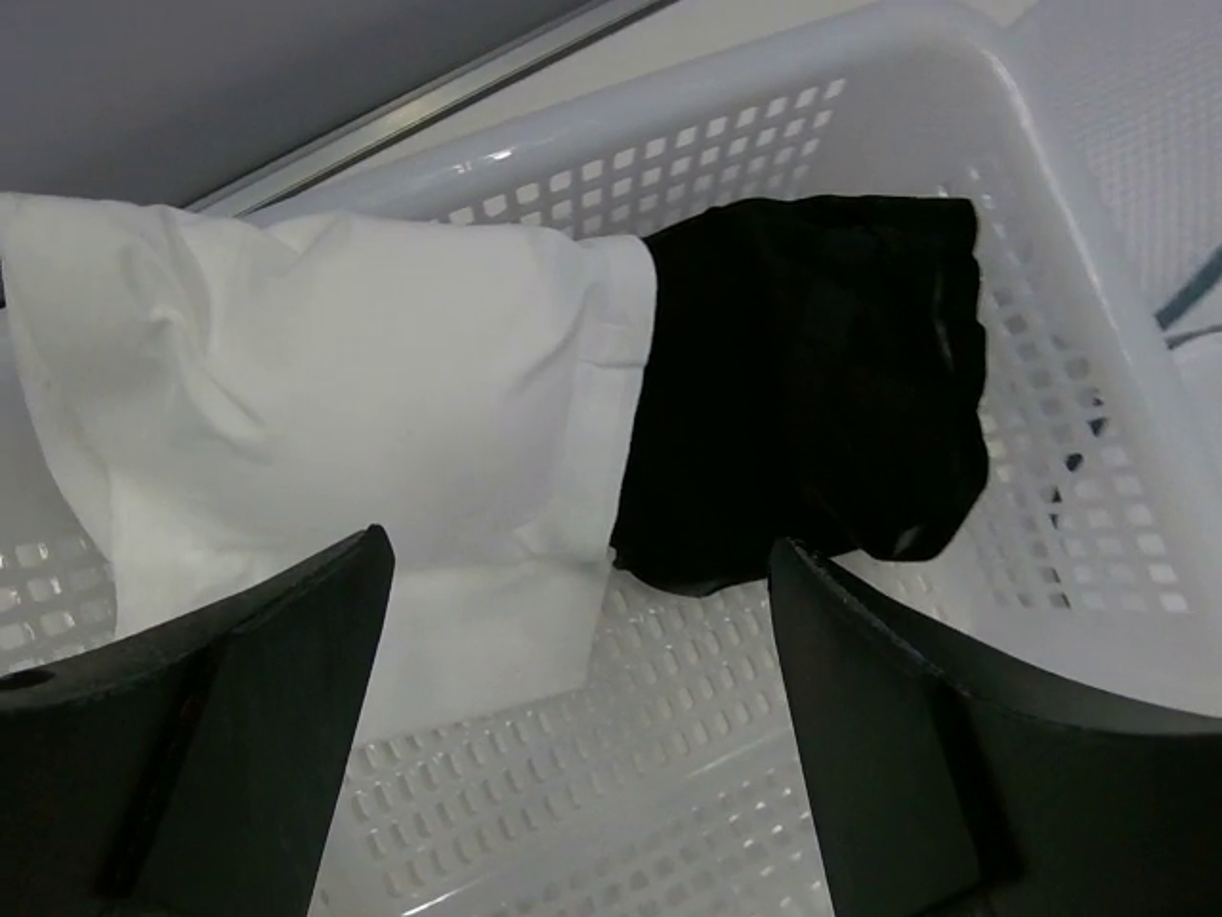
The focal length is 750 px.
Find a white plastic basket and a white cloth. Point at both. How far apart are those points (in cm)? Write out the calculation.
White plastic basket: pixel (642, 793), depth ≈ 29.8 cm
White cloth: pixel (249, 392), depth ≈ 19.6 cm
Difference in the image plane ≈ 18.6 cm
Depth difference = 29.8 - 19.6 = 10.2 cm
Straight-line distance = √(difference in the image plane² + depth difference²) = √(18.6² + 10.2²) = 21.2 cm
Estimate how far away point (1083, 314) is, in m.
0.234
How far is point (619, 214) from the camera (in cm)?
25.2
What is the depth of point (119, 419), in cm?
20.9
